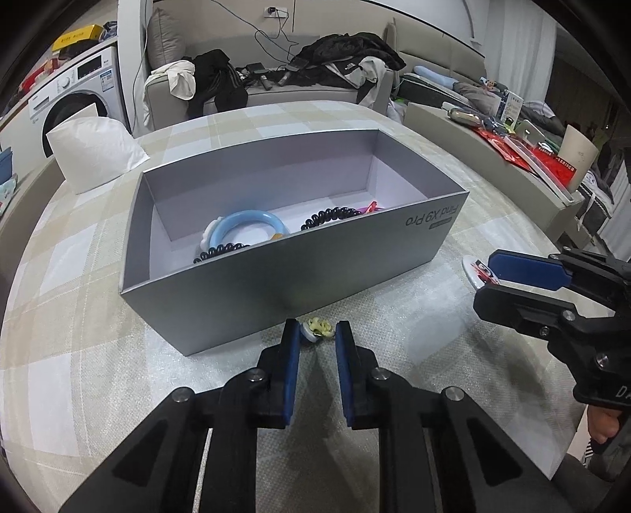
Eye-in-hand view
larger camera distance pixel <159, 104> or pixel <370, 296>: Pixel <159, 104>.
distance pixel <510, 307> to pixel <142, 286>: 0.15 metres.
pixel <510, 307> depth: 0.08 metres.
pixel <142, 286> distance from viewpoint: 0.07 metres.
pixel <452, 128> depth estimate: 0.32 metres.
